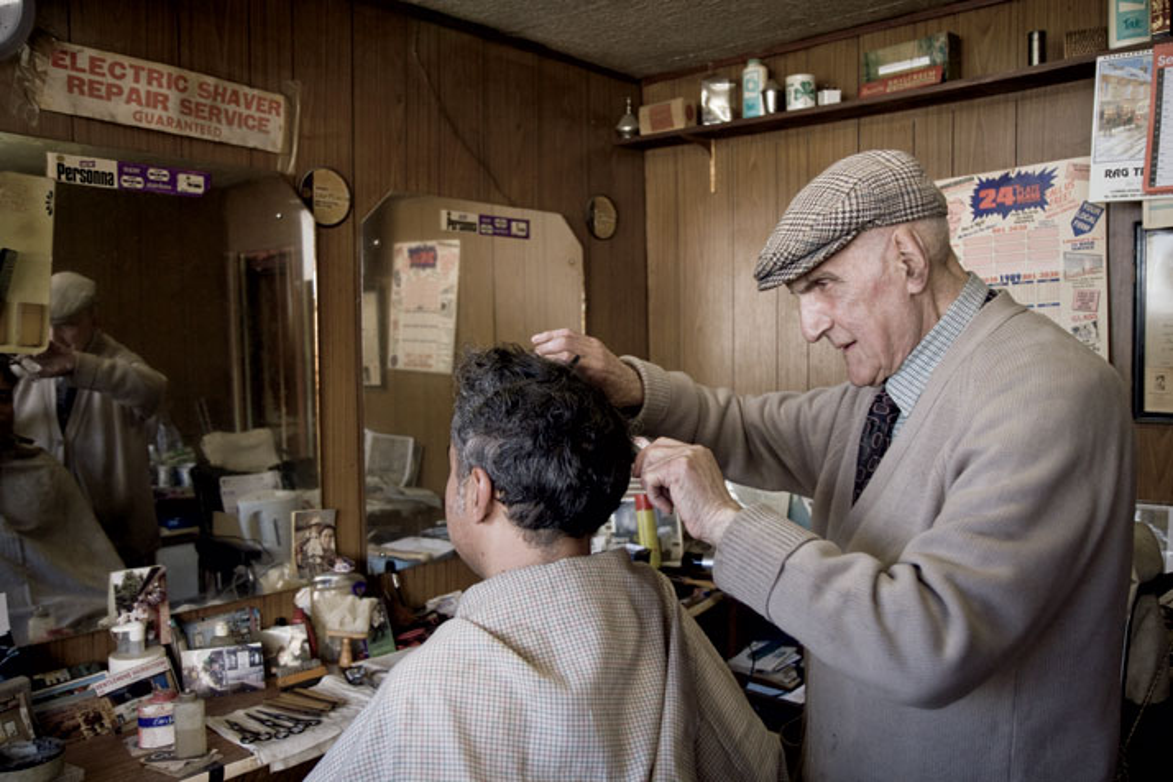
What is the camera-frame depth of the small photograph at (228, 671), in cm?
221.7
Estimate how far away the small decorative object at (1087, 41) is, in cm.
272.9
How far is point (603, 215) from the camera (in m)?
3.57
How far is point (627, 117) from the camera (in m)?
3.55
